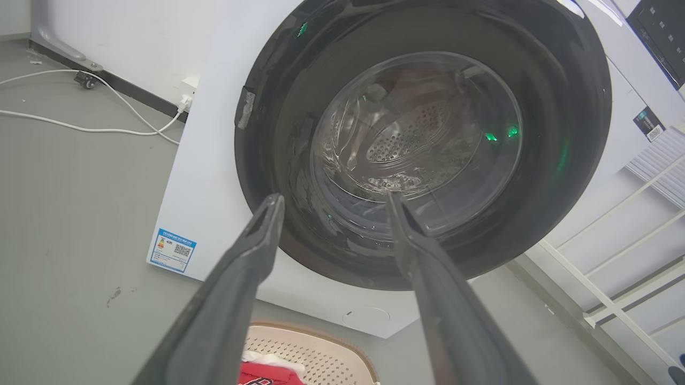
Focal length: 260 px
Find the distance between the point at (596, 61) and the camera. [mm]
~293 mm
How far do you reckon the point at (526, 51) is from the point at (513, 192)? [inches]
~8.0 in
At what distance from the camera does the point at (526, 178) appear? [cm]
~38.5 cm
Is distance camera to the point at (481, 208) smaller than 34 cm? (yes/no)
no
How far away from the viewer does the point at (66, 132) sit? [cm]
~68.6 cm
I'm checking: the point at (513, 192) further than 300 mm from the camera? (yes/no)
yes
